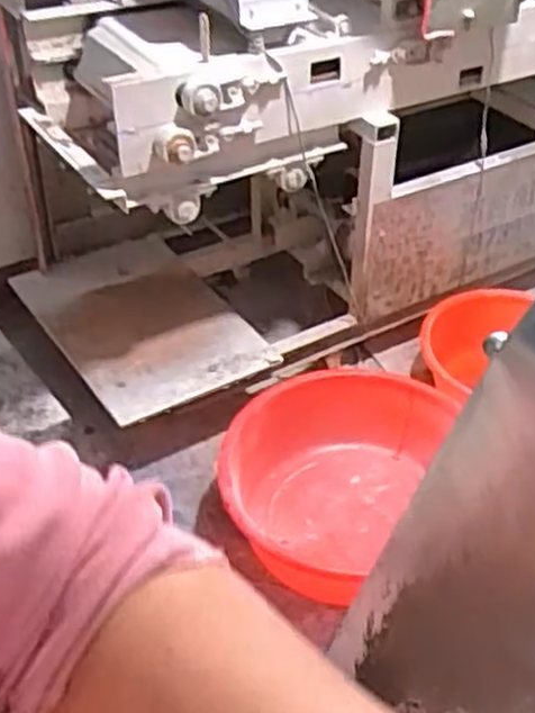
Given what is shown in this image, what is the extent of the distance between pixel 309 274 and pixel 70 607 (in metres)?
2.023

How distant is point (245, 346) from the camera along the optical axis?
198.2cm

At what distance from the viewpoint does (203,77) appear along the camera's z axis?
4.988 feet

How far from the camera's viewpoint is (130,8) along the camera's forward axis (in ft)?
5.729

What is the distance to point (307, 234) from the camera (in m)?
2.291

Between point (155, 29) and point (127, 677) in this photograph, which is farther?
point (155, 29)

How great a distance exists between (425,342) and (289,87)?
2.793ft

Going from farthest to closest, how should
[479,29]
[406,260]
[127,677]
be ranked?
[406,260], [479,29], [127,677]

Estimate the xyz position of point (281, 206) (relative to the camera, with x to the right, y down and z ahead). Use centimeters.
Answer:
(4.3, -40.6, 234.8)

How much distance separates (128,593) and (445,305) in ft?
6.642

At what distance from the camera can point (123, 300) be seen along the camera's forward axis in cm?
220.0

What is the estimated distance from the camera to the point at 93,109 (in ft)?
5.974

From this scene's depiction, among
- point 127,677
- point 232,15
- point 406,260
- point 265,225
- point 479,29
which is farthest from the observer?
point 265,225

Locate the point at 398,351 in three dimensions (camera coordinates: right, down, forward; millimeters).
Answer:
(351, -13, 2262)

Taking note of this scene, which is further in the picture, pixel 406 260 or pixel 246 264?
pixel 246 264

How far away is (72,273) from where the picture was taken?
227.0 cm

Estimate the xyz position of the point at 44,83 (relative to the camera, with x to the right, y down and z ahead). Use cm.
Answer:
(-43.9, -54.4, 180.0)

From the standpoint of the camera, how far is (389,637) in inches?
16.29

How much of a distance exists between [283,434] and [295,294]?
20.40 inches

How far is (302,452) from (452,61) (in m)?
0.917

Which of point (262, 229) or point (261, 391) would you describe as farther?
point (262, 229)

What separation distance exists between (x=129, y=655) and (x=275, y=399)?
1.677 meters

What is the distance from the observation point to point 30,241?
2.295 m
